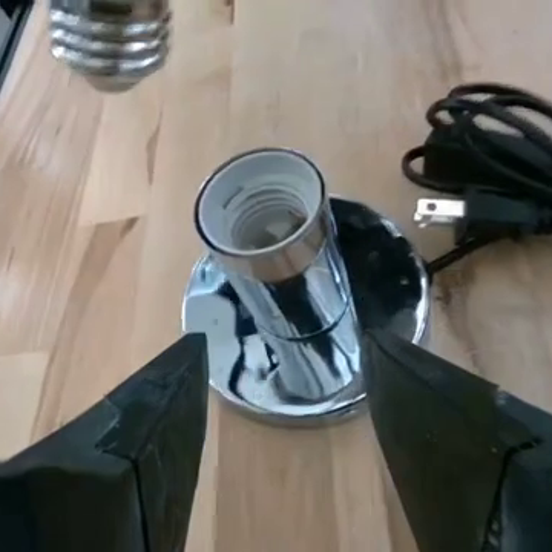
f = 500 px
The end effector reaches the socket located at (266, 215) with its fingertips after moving 0 centimetres left, 2 centimetres up and 4 centimetres forward.
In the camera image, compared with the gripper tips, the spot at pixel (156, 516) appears lower.
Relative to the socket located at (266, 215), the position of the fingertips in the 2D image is lower.
